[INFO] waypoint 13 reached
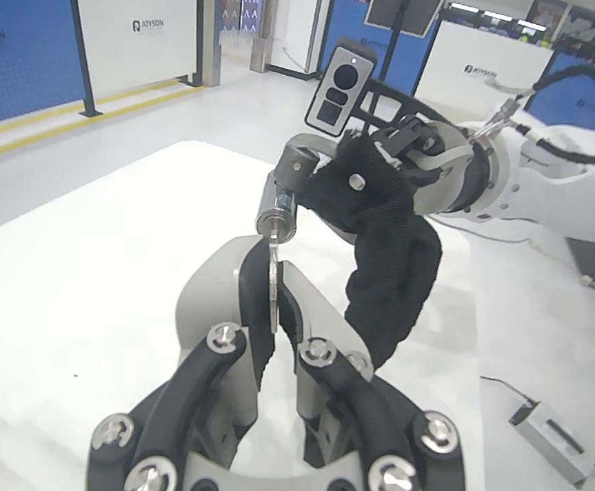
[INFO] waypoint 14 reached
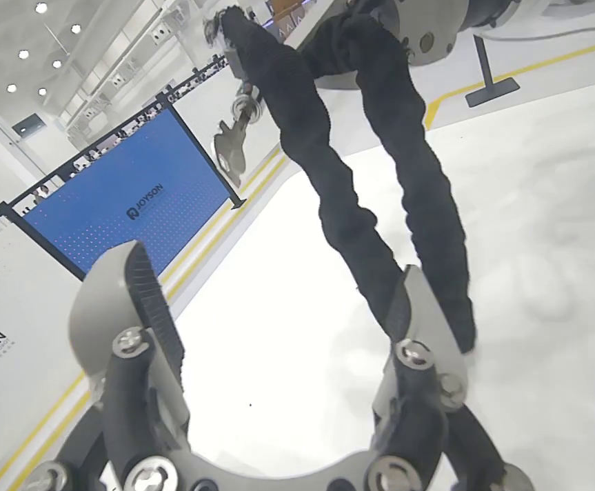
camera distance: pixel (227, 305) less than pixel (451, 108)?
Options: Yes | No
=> Yes
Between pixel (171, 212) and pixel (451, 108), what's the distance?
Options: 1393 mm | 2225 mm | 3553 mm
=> 2225 mm
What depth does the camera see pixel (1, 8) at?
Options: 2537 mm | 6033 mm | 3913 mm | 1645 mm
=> 3913 mm
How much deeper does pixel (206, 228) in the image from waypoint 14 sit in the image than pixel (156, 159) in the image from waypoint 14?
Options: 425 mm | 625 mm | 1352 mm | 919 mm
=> 425 mm
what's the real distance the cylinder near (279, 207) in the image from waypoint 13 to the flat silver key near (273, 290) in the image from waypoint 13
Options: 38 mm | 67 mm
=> 38 mm
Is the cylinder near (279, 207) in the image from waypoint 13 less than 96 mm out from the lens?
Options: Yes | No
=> No
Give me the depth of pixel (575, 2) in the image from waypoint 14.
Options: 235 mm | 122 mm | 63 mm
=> 235 mm
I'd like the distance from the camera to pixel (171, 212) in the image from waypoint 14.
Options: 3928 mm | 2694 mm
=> 2694 mm
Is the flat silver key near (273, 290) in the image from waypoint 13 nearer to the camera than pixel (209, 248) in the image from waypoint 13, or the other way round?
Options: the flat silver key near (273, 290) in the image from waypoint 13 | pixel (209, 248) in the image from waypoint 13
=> the flat silver key near (273, 290) in the image from waypoint 13
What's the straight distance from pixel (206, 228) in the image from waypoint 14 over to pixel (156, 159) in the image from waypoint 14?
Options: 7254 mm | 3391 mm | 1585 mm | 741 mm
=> 741 mm
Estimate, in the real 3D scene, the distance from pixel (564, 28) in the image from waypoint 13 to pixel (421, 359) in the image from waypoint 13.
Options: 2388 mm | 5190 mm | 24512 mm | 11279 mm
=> 5190 mm
